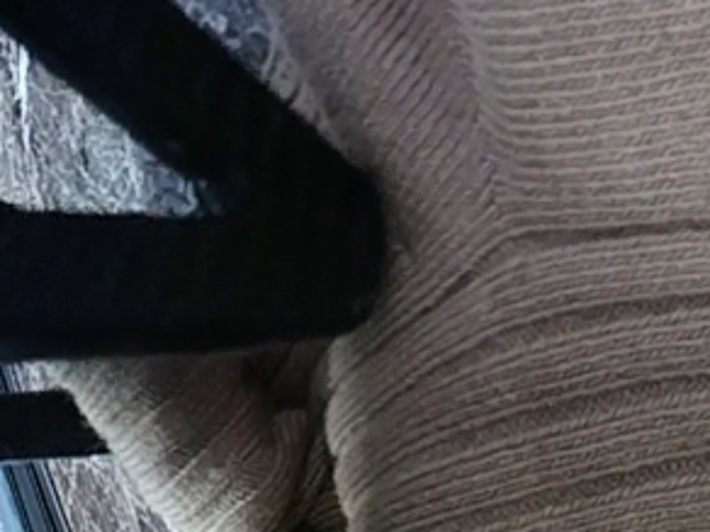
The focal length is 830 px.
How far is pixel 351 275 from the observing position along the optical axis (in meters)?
0.074

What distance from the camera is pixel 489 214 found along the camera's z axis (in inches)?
2.77

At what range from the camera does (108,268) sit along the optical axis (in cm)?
5.9

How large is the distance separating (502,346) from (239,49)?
5.9cm

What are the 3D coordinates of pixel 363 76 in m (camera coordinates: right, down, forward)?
(0.001, -0.018, 0.076)

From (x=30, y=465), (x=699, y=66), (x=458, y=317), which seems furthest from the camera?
(x=30, y=465)

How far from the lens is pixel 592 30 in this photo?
0.058 meters

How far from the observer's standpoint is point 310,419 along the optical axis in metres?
0.090

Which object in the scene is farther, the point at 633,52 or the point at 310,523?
the point at 310,523

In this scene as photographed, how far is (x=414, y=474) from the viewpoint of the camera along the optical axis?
76mm

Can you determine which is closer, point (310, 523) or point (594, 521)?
point (594, 521)

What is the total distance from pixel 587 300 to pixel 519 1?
2.4 centimetres

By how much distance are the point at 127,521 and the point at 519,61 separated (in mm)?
141

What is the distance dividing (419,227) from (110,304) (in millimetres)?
30

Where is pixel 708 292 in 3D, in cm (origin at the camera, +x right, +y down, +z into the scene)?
(2.6, 0.2, 5.7)

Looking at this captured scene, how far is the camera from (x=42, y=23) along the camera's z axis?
0.066 m

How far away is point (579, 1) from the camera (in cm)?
5.8

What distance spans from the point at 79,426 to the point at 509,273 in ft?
0.237

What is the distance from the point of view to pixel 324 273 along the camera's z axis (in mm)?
72

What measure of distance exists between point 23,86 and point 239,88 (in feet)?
0.450

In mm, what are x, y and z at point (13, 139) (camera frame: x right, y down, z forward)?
(-87, -31, 199)

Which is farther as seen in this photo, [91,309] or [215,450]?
[215,450]

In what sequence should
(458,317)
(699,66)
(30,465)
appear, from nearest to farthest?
(699,66)
(458,317)
(30,465)
